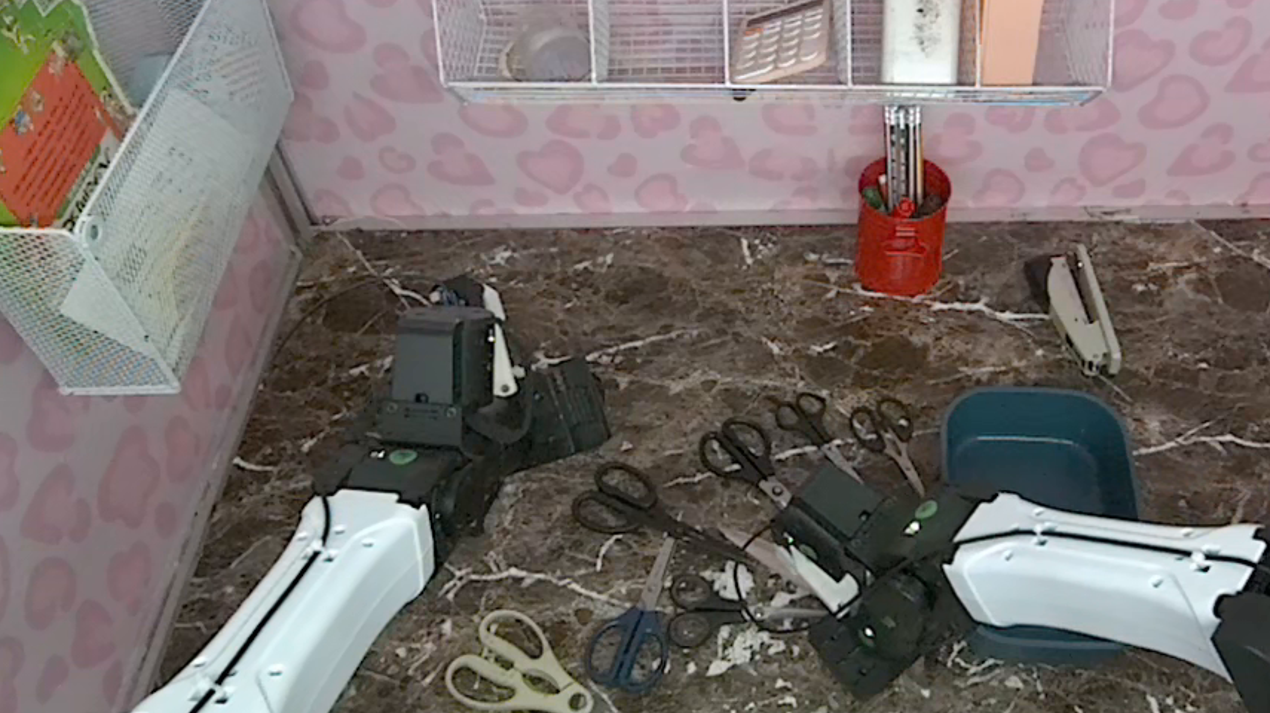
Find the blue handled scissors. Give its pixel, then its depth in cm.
(630, 652), 91.1 cm
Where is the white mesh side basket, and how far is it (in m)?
(127, 297), 0.742 m
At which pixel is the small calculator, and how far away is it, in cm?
(793, 40), 95.2 cm
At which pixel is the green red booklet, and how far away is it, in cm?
(17, 119), 73.3 cm
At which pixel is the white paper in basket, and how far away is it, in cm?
(153, 251), 84.0 cm
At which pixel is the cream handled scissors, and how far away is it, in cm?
(519, 673), 90.2 cm
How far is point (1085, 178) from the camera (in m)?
1.24
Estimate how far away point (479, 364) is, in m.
0.70
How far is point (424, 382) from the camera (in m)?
0.67
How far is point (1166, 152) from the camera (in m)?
1.21
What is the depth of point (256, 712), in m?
0.46
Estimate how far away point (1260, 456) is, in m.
1.04
